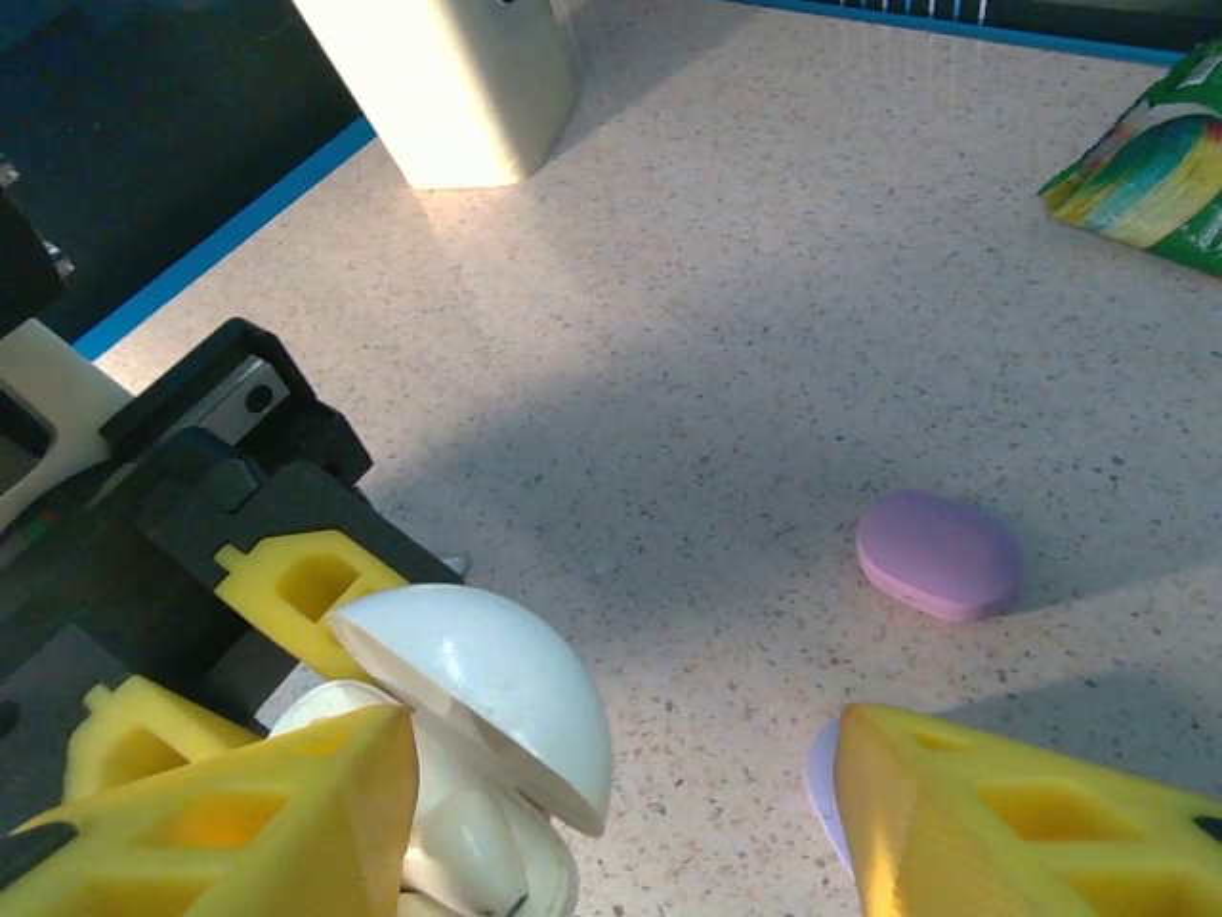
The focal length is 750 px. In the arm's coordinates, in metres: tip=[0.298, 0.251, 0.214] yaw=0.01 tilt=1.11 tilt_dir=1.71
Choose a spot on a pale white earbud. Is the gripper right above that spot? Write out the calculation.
Pale white earbud: at (464, 853)
Where the gripper would land: (624, 743)
Gap right in the picture: about -0.021 m
Gap up in the picture: about -0.011 m
Picture right, in the arm's axes = (cos(yaw), sin(yaw)) = (cos(0.01), sin(0.01)) = (1.000, 0.010)
Picture up, in the arm's axes = (-sin(yaw), cos(yaw)) = (-0.010, 1.000)
Move = gap right * picture right + gap up * picture up = -0.021 * (1.000, 0.010) + (-0.011) * (-0.010, 1.000) = (-0.021, -0.011) m
New position = tip + move = (0.298, 0.251) + (-0.021, -0.011) = (0.277, 0.240) m
Distance to move = sqrt((-0.021)^2 + (-0.011)^2) = 0.024 m
Lined up (within 0.02 m)? 0.024 >= 0.02, so no
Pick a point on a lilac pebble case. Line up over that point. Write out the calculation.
Lilac pebble case: at (934, 554)
Where the gripper would land: (624, 743)
Gap right in the picture: about 0.074 m
Gap up in the picture: about 0.110 m
Picture right, in the arm's axes = (cos(yaw), sin(yaw)) = (cos(0.01), sin(0.01)) = (1.000, 0.010)
Picture up, in the arm's axes = (-sin(yaw), cos(yaw)) = (-0.010, 1.000)
Move = gap right * picture right + gap up * picture up = 0.074 * (1.000, 0.010) + 0.110 * (-0.010, 1.000) = (0.073, 0.111) m
New position = tip + move = (0.298, 0.251) + (0.073, 0.111) = (0.371, 0.362) m
Distance to move = sqrt(0.073^2 + 0.111^2) = 0.133 m
Lined up to begin with (within 0.02 m)? 0.133 >= 0.02, so no
